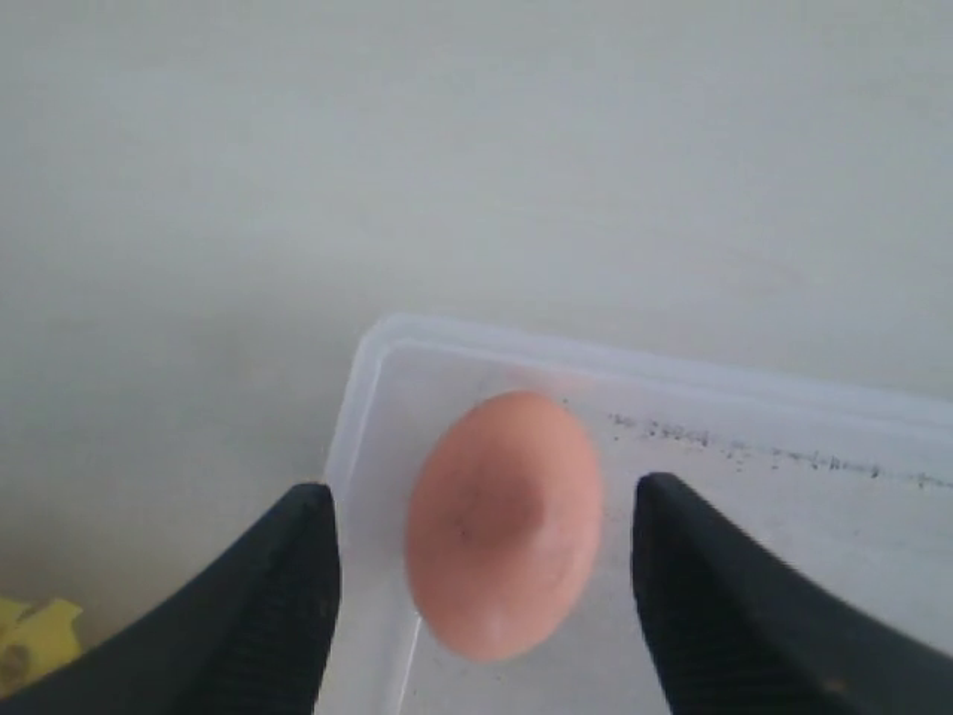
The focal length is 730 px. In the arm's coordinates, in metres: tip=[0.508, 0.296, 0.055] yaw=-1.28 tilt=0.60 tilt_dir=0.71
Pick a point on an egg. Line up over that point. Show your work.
Egg: at (507, 522)
Where the gripper would land: (516, 524)
Error right in the picture ≈ -0.002 m
Error up in the picture ≈ 0.001 m
Picture right, in the arm's axes = (cos(yaw), sin(yaw)) = (cos(-1.28), sin(-1.28)) = (0.287, -0.958)
Picture up, in the arm's axes = (-sin(yaw), cos(yaw)) = (0.958, 0.287)
Move = error right × picture right + error up × picture up = -0.002 × (0.287, -0.958) + 0.001 × (0.958, 0.287) = (0.000, 0.002) m
New position = tip + move = (0.508, 0.296) + (0.000, 0.002) = (0.508, 0.298) m
Length of the move = √(0.000² + 0.002²) = 0.002 m
Lined up before moving (within 0.02 m)? 0.002 < 0.02, so yes
